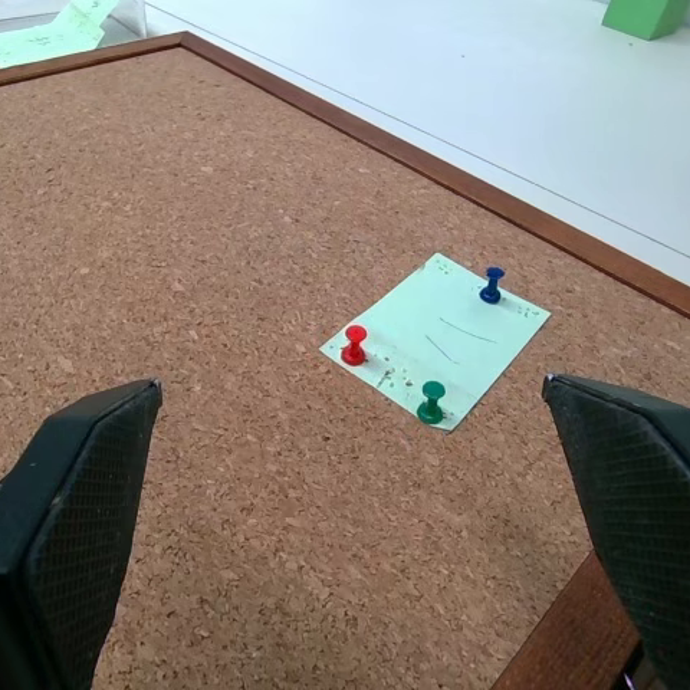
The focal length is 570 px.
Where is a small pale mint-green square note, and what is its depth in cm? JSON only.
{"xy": [434, 339], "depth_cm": 19.6}
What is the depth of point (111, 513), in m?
0.075
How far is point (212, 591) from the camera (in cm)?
13.2
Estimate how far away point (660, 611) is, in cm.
7.0
